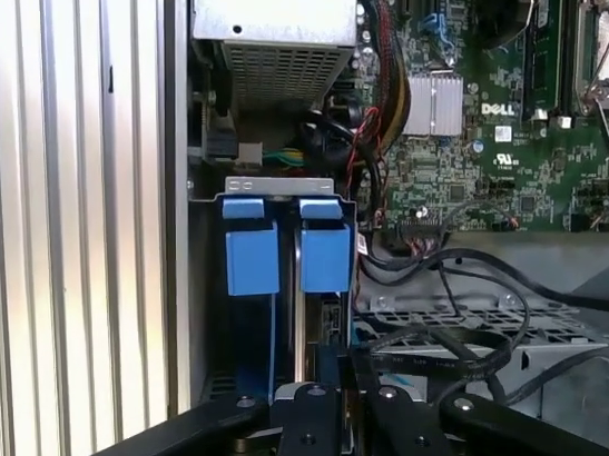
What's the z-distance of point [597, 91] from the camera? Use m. The depth is 0.332 m.
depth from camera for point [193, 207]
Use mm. 174 mm from the camera.
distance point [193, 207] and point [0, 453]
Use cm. Estimated: 28.6 cm.
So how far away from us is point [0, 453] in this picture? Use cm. Point [0, 453] sits about 31.7 cm away.
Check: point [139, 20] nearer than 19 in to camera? Yes
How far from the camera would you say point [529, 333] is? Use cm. 28.2 cm.
